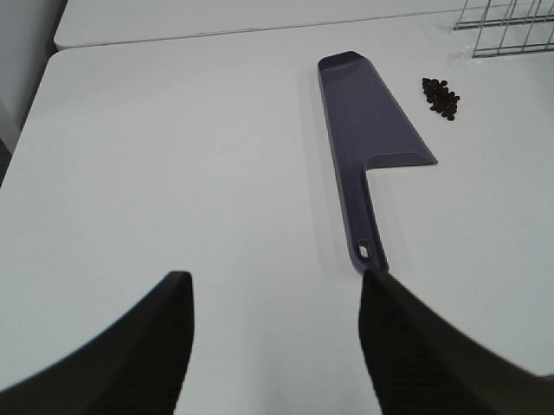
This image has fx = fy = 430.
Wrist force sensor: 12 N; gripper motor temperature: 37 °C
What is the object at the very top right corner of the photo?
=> It is a metal wire rack or basket, only partly in view.
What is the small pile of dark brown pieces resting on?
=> The pile is resting on the white table surface.
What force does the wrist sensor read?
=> 12 N
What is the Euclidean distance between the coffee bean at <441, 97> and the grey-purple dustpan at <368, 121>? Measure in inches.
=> 4.0 in
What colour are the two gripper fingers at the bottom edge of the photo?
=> Black
